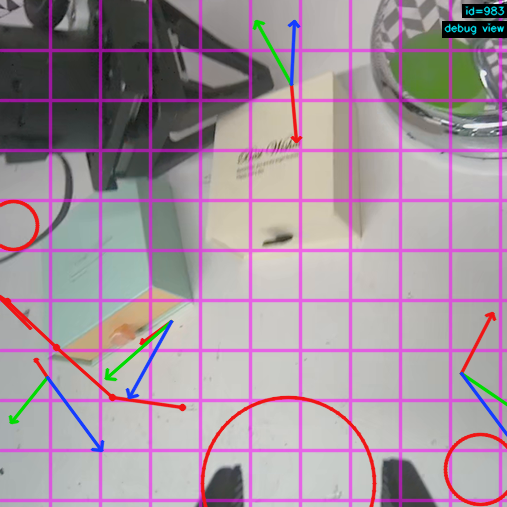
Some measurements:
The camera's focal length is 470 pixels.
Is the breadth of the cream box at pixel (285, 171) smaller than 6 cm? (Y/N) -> N
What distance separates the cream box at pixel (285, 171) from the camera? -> roughly 25.6 cm
